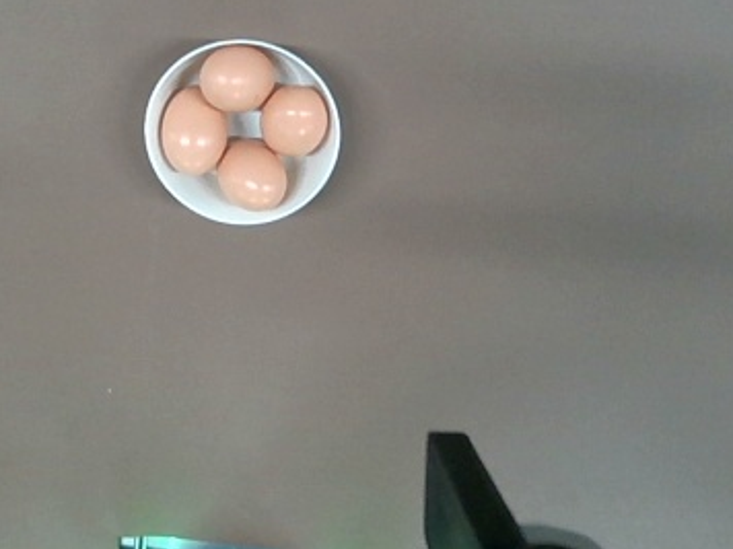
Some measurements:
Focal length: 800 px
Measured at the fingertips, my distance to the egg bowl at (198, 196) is 349 millimetres.
